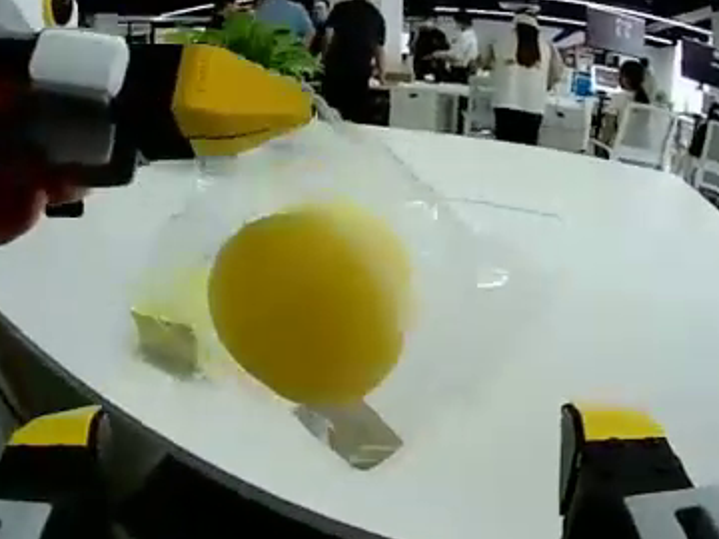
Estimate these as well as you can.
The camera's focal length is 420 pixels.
- Measure the green plant located at [254, 46] to the small pale yellow block located at [170, 338], straight line. Roughly is fine.
- Just about 69 centimeters.
- Where along the depth axis is the white table located at [654, 336], counting from the camera? Roughly is fine.
- 34 centimeters, roughly.
- I'm wondering how far the white table located at [654, 336] is from the surface at [630, 438]. Roughly is fine.
- Close to 35 centimeters.
- Give me the depth of the green plant located at [254, 46]. Roughly is fine.
- The green plant located at [254, 46] sits about 76 centimeters away.
- Check: the small pale yellow block located at [170, 338] nearer than 24 centimeters to camera?
- no
